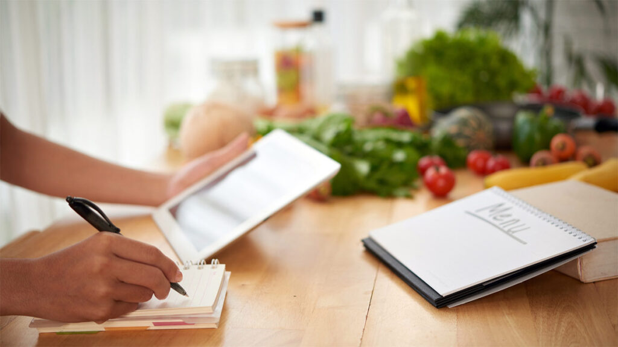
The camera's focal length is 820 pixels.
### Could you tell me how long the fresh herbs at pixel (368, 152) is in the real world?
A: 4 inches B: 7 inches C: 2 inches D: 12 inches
D

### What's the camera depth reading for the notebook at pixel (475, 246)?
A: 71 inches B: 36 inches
B

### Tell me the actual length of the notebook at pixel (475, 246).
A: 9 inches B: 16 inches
A

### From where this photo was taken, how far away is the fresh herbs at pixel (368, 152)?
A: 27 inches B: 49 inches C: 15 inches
B

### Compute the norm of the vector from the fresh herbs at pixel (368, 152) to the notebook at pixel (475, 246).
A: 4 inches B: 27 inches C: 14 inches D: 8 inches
C

